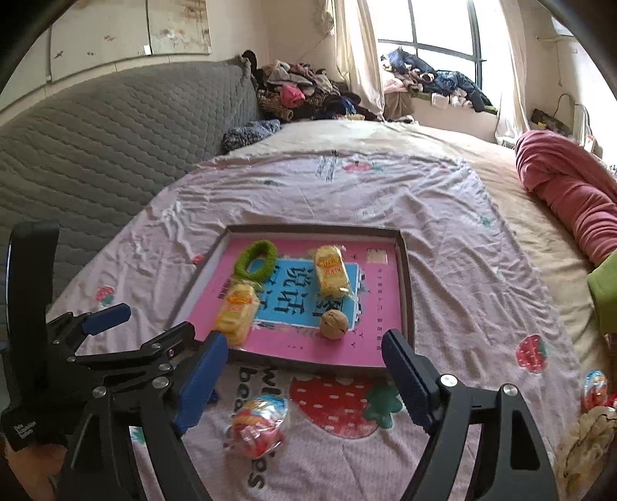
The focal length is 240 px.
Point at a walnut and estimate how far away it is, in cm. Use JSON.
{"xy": [334, 325], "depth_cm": 25.4}
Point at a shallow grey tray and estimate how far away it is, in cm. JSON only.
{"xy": [408, 281], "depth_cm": 28.4}
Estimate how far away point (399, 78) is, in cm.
172.0
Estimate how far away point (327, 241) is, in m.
0.390
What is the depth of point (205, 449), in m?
0.176
